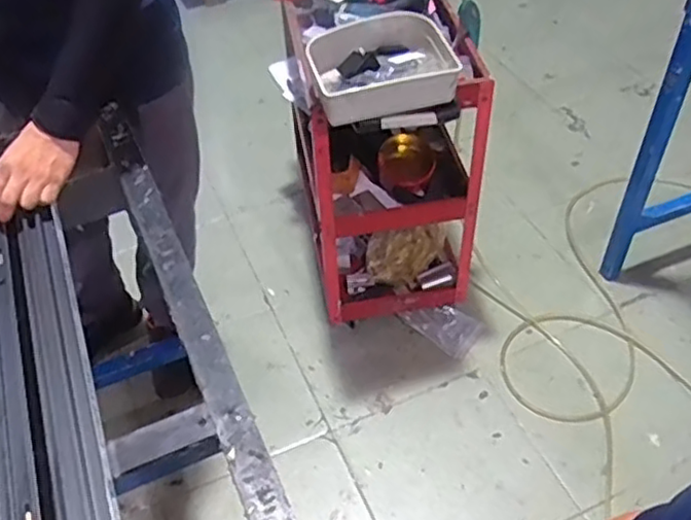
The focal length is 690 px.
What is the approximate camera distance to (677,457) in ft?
4.92

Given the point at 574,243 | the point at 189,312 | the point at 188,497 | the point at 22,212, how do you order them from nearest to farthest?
the point at 189,312
the point at 22,212
the point at 188,497
the point at 574,243

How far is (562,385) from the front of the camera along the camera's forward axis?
1.64 m

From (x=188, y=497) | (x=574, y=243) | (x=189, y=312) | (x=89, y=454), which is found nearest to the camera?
(x=89, y=454)

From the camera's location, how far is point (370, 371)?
178.0cm

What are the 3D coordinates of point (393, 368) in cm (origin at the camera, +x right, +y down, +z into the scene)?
(12.3, 27.8, 177.8)

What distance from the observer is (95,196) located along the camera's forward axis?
112.4 cm

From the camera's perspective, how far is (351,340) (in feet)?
5.88

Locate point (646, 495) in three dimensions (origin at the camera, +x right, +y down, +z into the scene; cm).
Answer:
(62.4, 48.9, 143.6)

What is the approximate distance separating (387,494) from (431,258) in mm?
635

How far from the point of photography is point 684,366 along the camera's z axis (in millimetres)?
1667

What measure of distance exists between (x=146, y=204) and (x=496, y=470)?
98.1cm

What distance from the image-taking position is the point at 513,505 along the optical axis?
1465 mm

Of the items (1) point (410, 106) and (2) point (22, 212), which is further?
(1) point (410, 106)

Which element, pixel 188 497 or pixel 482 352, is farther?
pixel 482 352

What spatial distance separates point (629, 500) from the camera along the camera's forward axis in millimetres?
1442

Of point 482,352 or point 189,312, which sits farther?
point 482,352

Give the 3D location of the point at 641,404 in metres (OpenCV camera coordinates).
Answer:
(0.686, 0.334, 1.605)

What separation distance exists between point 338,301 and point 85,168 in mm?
814

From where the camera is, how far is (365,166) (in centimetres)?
165.2

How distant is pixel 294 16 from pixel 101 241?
2.372ft

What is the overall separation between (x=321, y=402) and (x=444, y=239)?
53.1cm

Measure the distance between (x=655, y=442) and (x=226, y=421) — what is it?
1.16 metres
